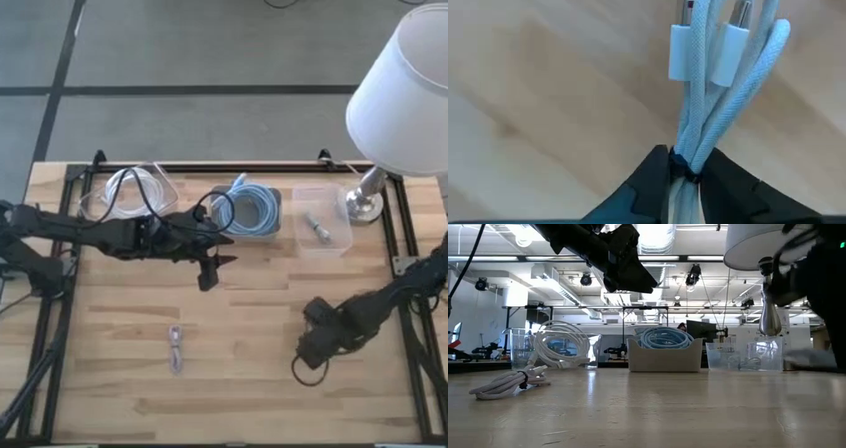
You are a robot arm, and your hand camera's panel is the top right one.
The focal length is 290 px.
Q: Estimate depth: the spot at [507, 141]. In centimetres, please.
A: 13.4 centimeters
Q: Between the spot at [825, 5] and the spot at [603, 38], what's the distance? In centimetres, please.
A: 8.4 centimeters
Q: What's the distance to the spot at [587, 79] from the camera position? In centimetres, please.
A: 12.1 centimeters
